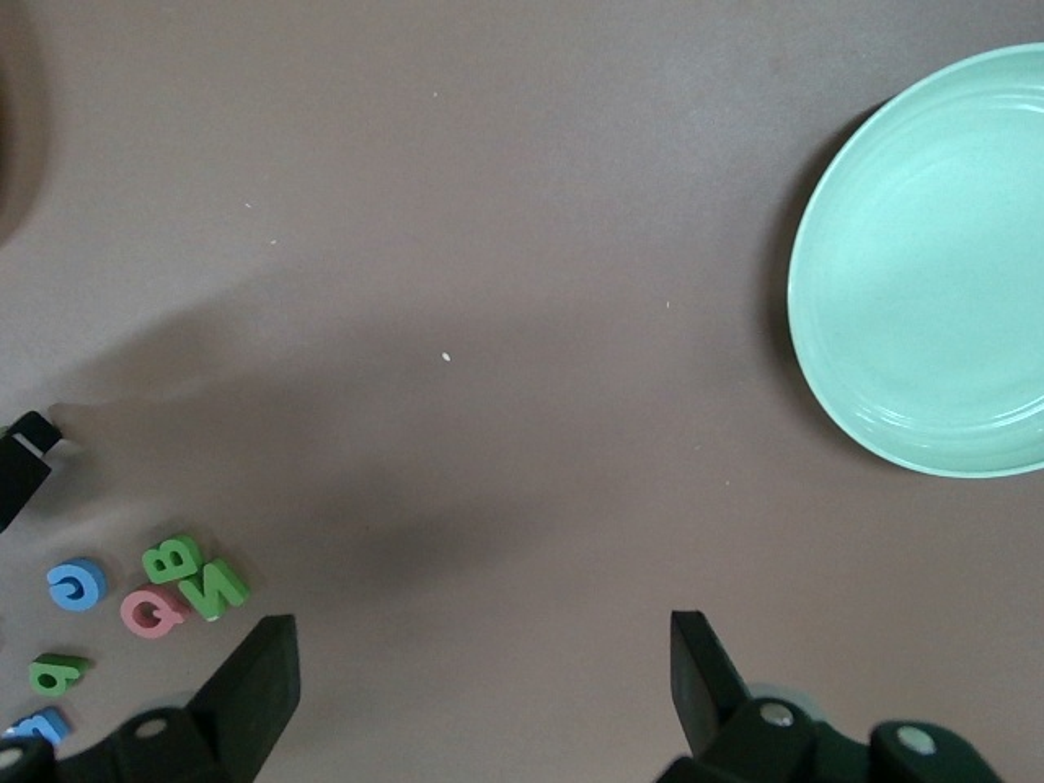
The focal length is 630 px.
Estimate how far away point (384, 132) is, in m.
0.315
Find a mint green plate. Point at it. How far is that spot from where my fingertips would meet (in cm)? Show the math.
Where the fingertips would meet: at (484, 623), depth: about 16.4 cm
Mint green plate: at (915, 294), depth: about 31.6 cm
Forward = object depth - fingertip depth = 31.6 - 16.4 = 15.2 cm
Right of the fingertips: about 20.8 cm
Down from the fingertips: about -11.0 cm
Distance = sqrt(forward^2 + right^2 + down^2) = sqrt(15.2^2 + 20.8^2 + (-11.0)^2) = 28.0 cm
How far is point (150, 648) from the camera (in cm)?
39.8
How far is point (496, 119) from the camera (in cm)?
31.1
